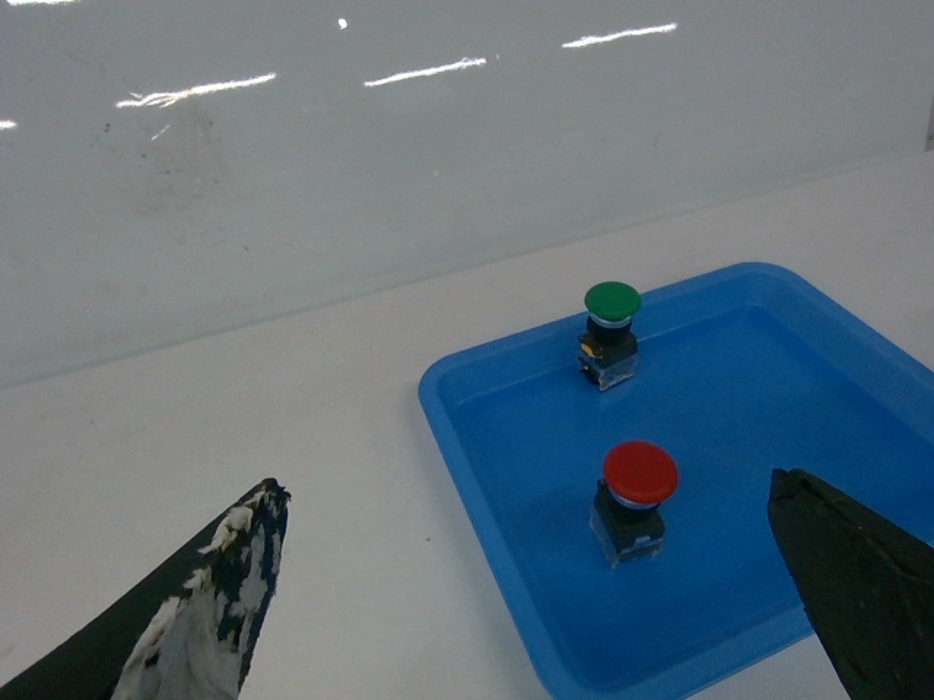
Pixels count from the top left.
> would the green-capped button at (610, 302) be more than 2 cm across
Yes
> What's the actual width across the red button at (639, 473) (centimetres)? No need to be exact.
Approximately 4 cm
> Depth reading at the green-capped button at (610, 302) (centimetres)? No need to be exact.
Approximately 40 cm
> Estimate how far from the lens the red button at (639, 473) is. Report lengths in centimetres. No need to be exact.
Approximately 30 cm
